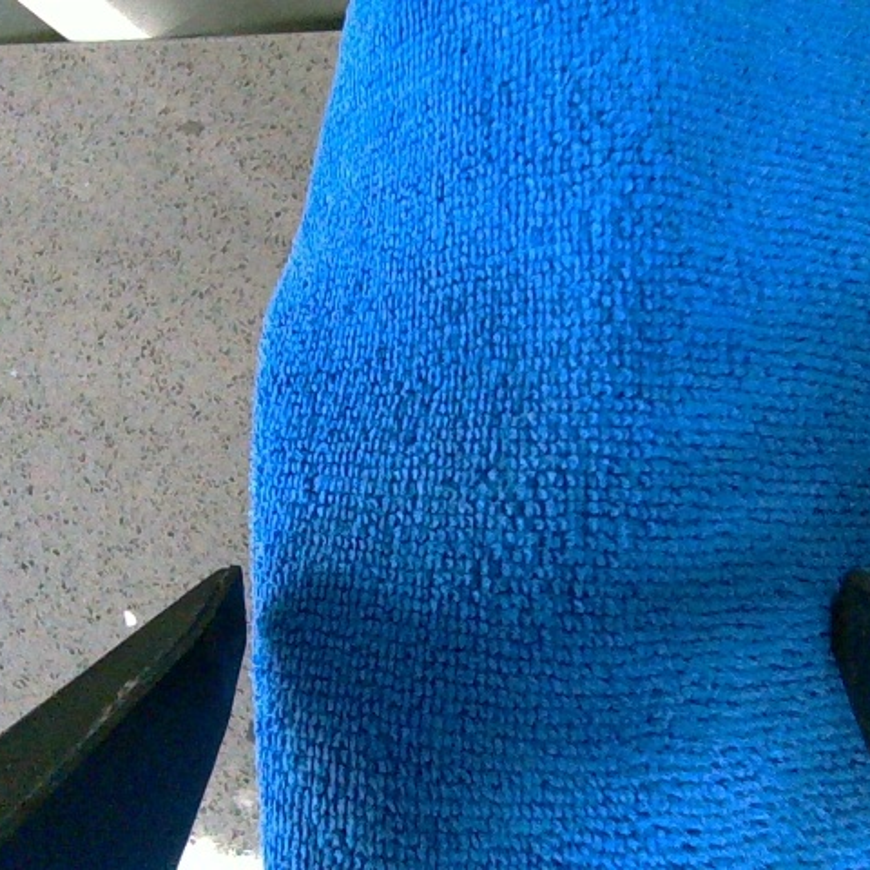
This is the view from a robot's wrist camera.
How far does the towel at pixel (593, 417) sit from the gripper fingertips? Something like 2.9 cm.
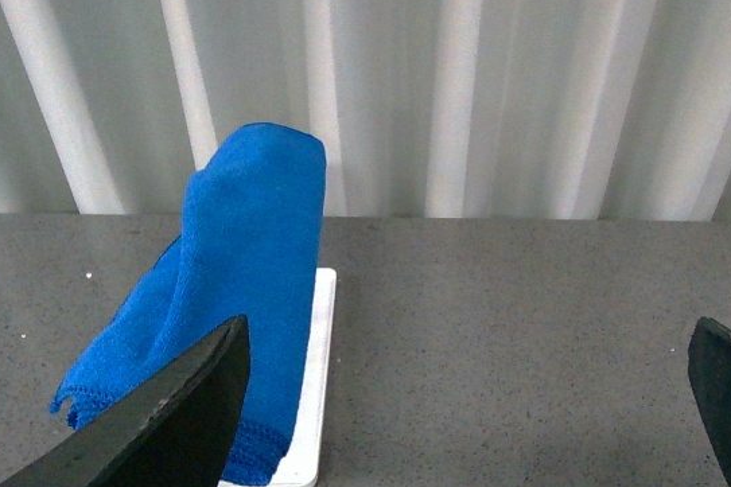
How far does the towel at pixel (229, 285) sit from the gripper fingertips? Something like 23.9 cm.
